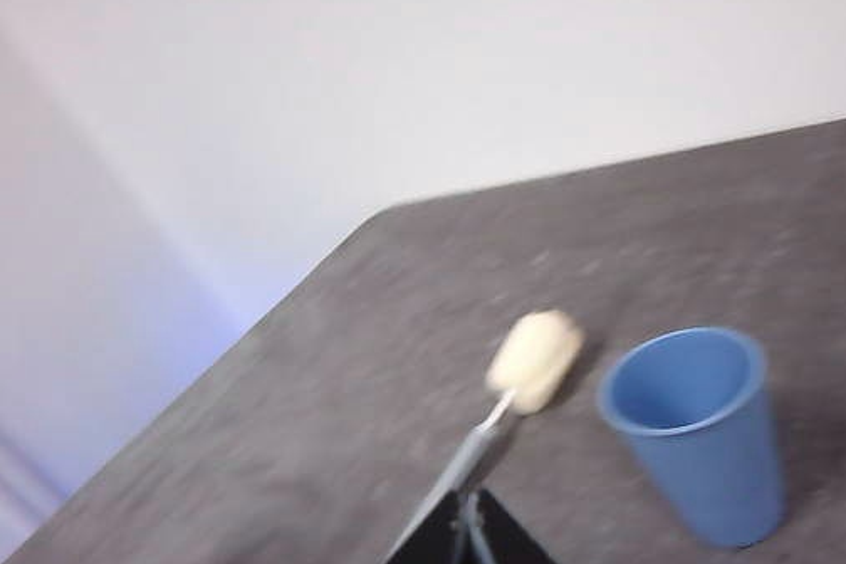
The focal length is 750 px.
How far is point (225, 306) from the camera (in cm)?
159.3
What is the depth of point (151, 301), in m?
1.511
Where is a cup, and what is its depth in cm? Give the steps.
Location: (684, 398)
Edges: (650, 341), (783, 514)
Size in the image = √((783 − 650)² + (514 − 341)²) = 218 px
Physical size ≈ 12.0 cm
Distance from the camera = focal length × physical size / size in the image = 750 × 12.0 / 218 = 41.3 cm
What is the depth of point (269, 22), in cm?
100.8
